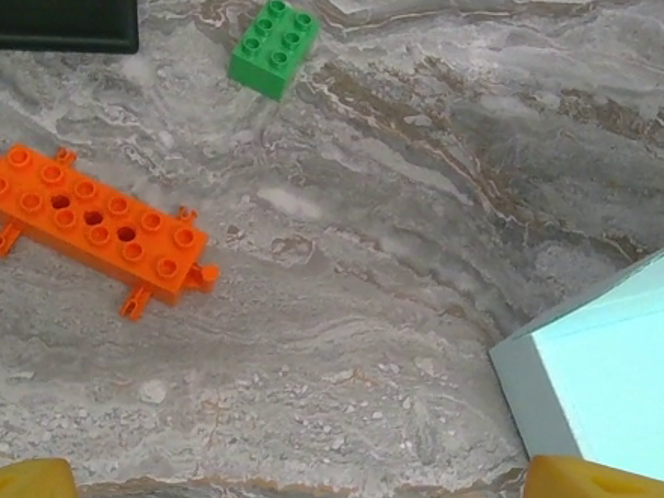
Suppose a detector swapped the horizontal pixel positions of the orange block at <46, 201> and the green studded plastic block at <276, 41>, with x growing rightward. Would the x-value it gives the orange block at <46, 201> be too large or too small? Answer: too large
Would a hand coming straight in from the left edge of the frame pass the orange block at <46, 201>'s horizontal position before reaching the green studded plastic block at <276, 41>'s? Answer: yes
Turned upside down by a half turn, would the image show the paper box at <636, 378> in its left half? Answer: yes
